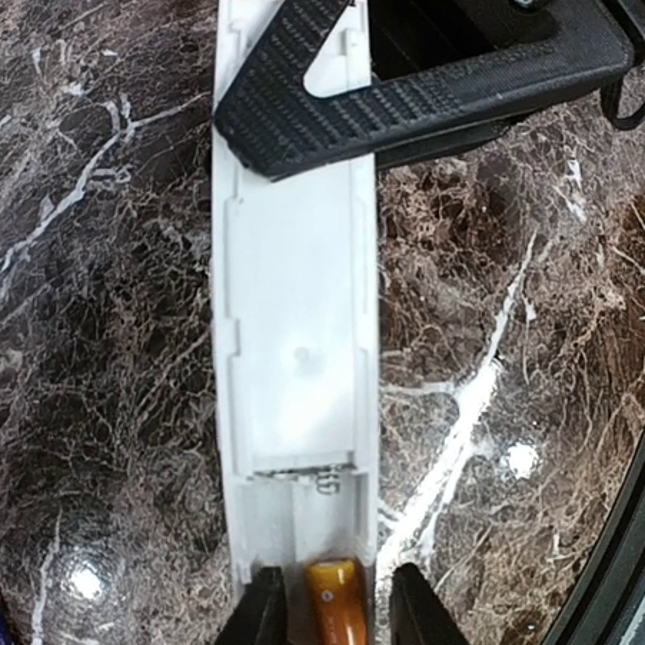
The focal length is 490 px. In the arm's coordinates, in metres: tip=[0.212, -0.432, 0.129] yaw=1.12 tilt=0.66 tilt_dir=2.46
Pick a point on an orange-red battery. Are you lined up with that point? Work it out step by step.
Orange-red battery: pixel (339, 628)
Going straight down, the gripper lands at: (338, 585)
Error right in the image ~ -0.001 m
Error up in the image ~ -0.007 m
Image right, in the arm's axes = (cos(yaw), sin(yaw)) = (cos(1.12), sin(1.12)) = (0.436, 0.900)
Image up, in the arm's axes = (-sin(yaw), cos(yaw)) = (-0.900, 0.436)
Move = error right * image right + error up * image up = -0.001 * (0.436, 0.900) + (-0.007) * (-0.900, 0.436) = (0.006, -0.004) m
New position = tip + move = (0.212, -0.432) + (0.006, -0.004) = (0.218, -0.436) m
Length of the move = sqrt(0.006**2 + (-0.004)**2) = 0.007 m
Lined up (within 0.02 m)? 0.007 < 0.02, so yes
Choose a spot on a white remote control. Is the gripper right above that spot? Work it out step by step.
White remote control: pixel (298, 339)
Going straight down, the gripper lands at: (338, 585)
Error right in the image ~ -0.009 m
Error up in the image ~ 0.048 m
Image right, in the arm's axes = (cos(yaw), sin(yaw)) = (cos(1.12), sin(1.12)) = (0.436, 0.900)
Image up, in the arm's axes = (-sin(yaw), cos(yaw)) = (-0.900, 0.436)
Move = error right * image right + error up * image up = -0.009 * (0.436, 0.900) + 0.048 * (-0.900, 0.436) = (-0.047, 0.013) m
New position = tip + move = (0.212, -0.432) + (-0.047, 0.013) = (0.165, -0.419) m
Length of the move = sqrt((-0.047)**2 + 0.013**2) = 0.049 m
Lined up (within 0.02 m)? 0.049 >= 0.02, so no
